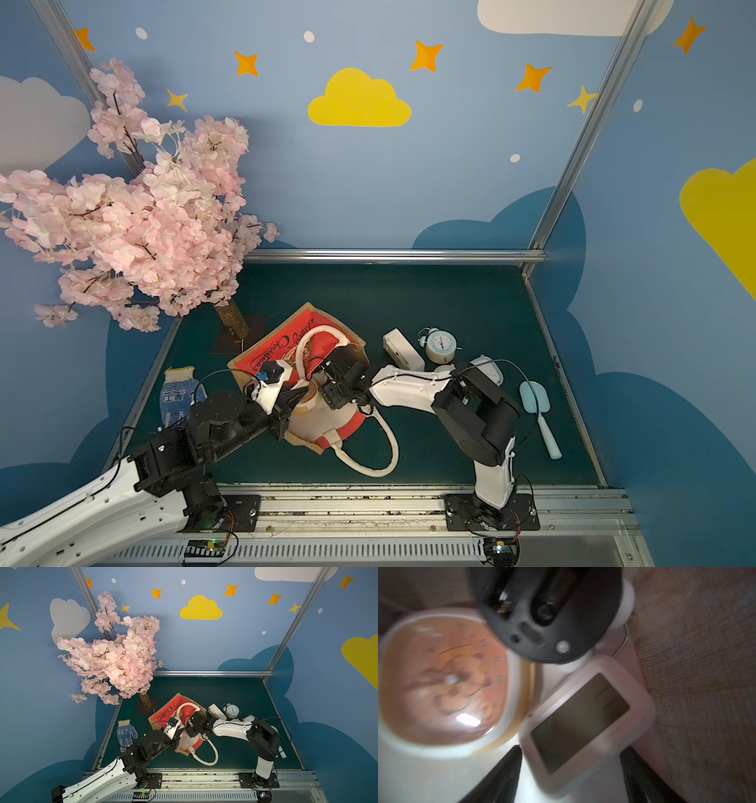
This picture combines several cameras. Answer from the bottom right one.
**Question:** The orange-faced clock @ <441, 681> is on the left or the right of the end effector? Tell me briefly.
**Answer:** That's left.

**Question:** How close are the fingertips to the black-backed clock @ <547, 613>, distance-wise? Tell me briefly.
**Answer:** Roughly 88 mm.

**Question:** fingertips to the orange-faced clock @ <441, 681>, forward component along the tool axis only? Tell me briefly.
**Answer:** The orange-faced clock @ <441, 681> is 18 mm ahead.

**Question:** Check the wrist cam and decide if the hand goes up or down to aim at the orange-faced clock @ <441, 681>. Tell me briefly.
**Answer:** Should be up.

